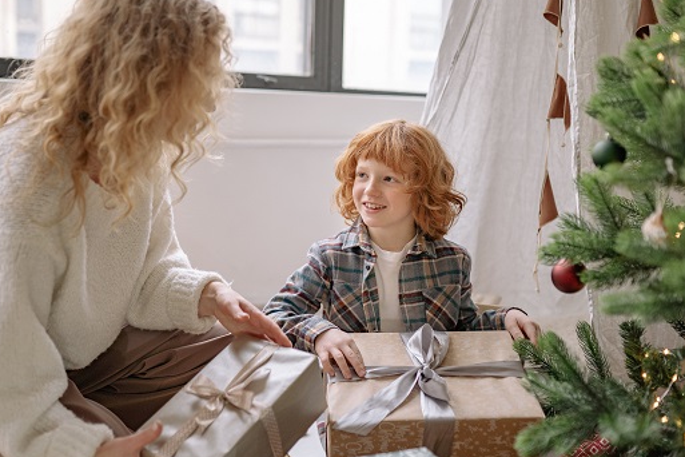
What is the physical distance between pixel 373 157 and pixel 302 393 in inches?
26.0

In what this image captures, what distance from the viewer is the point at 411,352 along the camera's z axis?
1625 mm

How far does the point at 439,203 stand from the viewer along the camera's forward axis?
1889mm

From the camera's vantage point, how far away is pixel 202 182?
236 cm

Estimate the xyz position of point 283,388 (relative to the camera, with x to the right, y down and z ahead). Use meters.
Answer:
(-0.09, 0.24, 1.31)

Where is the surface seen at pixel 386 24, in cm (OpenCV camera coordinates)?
(14, -67, 286)

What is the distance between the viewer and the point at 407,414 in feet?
4.79

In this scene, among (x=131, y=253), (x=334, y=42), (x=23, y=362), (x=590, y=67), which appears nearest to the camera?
(x=23, y=362)

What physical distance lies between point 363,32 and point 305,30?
23 centimetres

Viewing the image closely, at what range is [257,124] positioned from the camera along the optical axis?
2.42m

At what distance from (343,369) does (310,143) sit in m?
1.06

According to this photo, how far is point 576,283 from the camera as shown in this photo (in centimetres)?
130

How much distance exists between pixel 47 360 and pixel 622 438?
80 cm

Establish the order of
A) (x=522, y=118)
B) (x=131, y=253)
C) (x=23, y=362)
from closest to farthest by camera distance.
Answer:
(x=23, y=362) → (x=131, y=253) → (x=522, y=118)

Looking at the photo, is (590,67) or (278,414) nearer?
(278,414)

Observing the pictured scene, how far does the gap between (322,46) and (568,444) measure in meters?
1.72

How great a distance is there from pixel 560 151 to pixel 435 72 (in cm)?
38

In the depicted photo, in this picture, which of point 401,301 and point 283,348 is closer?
point 283,348

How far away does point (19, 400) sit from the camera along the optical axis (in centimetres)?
119

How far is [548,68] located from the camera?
2167mm

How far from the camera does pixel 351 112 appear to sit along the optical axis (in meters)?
2.58

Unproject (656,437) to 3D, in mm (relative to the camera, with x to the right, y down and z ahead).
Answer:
(428, 285, 1195)

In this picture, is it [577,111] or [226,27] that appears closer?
[226,27]
